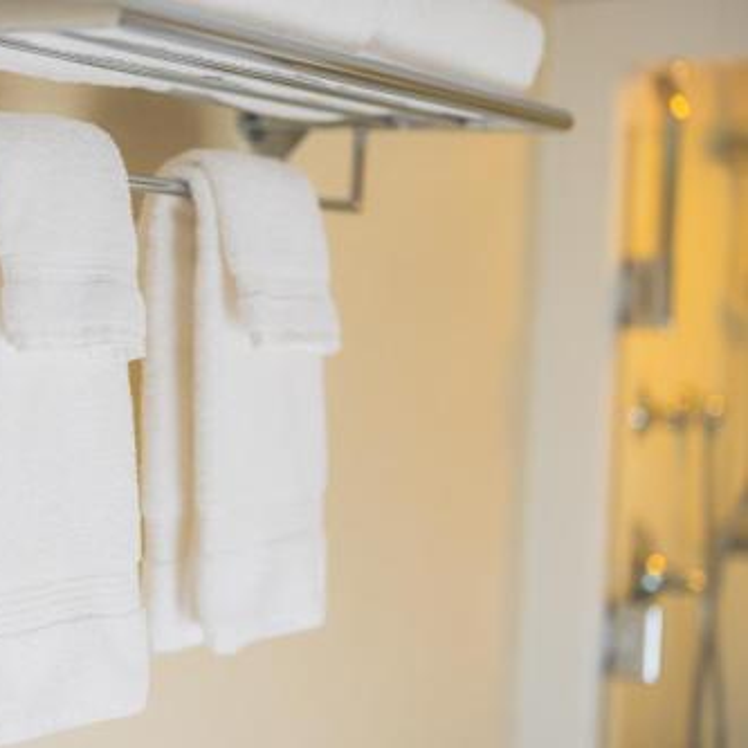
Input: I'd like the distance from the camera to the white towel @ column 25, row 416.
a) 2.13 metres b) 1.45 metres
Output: b
